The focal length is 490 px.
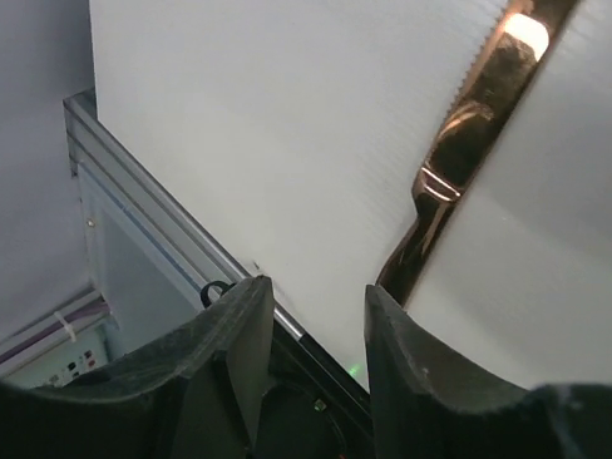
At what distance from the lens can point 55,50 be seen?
34.5 centimetres

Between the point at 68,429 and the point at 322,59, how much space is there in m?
0.176

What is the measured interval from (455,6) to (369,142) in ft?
0.207

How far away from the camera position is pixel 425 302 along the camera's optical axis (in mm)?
220

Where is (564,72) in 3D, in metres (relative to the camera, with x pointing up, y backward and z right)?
(0.045, -0.137, 0.074)

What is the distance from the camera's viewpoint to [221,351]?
0.301ft

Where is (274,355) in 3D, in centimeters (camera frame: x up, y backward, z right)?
(-8.9, -34.6, -2.2)

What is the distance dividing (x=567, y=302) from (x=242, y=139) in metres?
0.171

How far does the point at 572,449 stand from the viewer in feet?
0.097

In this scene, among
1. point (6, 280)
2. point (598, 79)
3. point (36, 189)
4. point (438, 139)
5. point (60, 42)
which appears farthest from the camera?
point (6, 280)

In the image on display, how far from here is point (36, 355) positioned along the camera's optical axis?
1.776ft

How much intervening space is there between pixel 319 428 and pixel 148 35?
0.247m

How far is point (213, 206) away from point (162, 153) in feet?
0.170

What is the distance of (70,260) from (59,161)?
0.146 m

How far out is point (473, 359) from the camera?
21.6 cm

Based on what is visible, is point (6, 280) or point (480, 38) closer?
point (480, 38)

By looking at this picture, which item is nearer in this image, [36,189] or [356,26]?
[356,26]

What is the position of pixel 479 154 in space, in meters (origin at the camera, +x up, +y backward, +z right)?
(0.026, -0.168, 0.060)

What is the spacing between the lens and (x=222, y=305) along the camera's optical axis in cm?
11.9

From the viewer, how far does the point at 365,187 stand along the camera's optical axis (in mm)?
213

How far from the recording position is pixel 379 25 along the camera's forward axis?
173mm

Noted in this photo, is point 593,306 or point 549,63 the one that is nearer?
point 549,63

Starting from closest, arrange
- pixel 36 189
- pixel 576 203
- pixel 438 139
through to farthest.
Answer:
pixel 576 203 → pixel 438 139 → pixel 36 189
